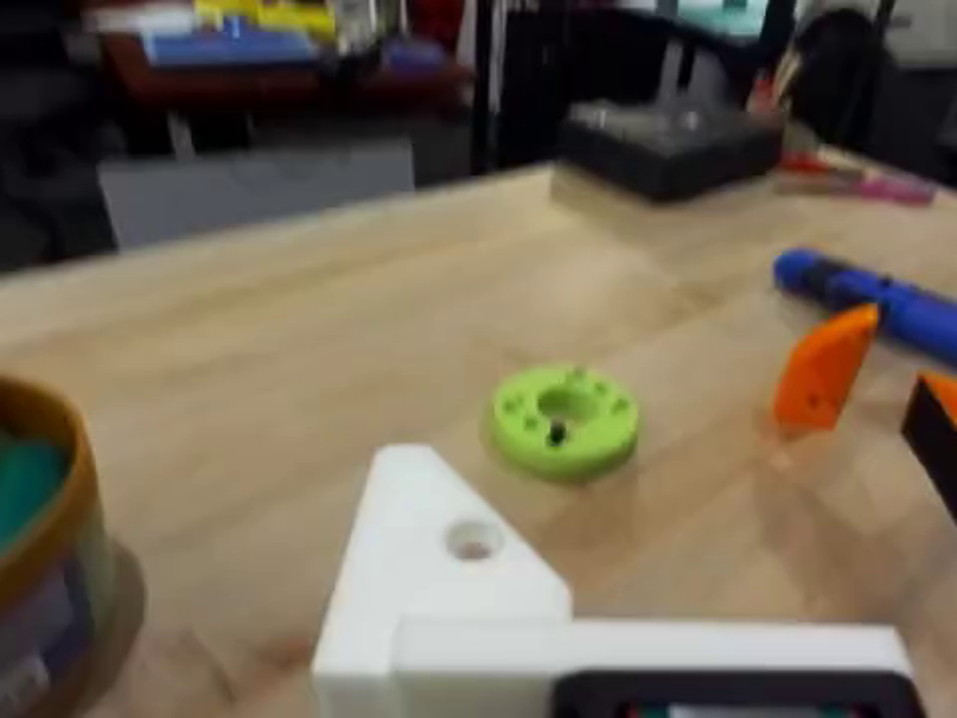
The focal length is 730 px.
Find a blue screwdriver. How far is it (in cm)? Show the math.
Location: (954, 330)
Opposite edges: (894, 335), (914, 285)
Size in pixels = √((914 − 894)² + (335 − 285)²) = 54 px
True size ≈ 4.2 cm
Depth = focal length × true size ÷ size in pixels = 730 × 4.2 ÷ 54 = 56.8 cm
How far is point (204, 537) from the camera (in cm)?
34.8
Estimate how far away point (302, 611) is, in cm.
32.1
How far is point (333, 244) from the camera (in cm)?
61.7
